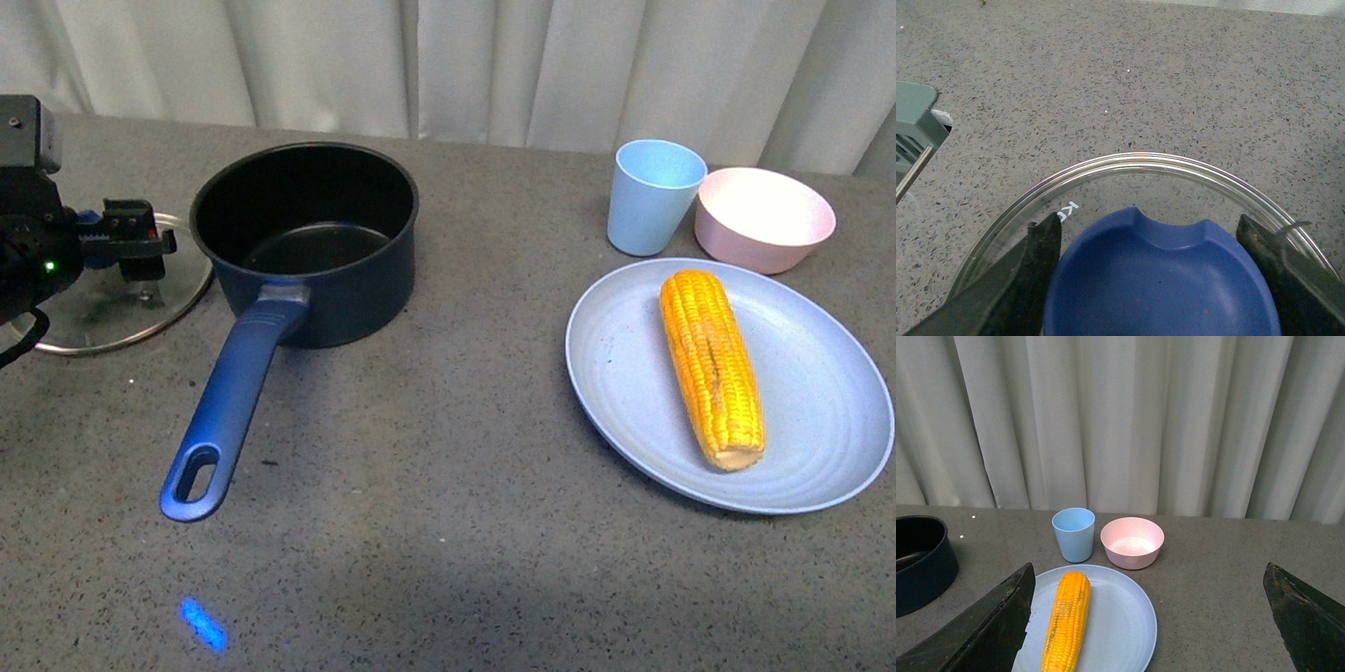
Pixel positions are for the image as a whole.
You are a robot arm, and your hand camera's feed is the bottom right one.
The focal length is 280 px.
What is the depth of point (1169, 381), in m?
0.554
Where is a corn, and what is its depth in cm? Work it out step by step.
Pixel: (1066, 619)
Edges: (1050, 619), (1086, 626)
Size in the image = sqrt((1086 - 1050)**2 + (626 - 619)**2) = 37 px
True size ~ 4.9 cm
Distance from the camera = focal length * true size / size in the image = 280 * 4.9 / 37 = 37.1 cm
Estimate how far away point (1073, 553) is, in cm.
51.9
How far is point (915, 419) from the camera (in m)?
0.596
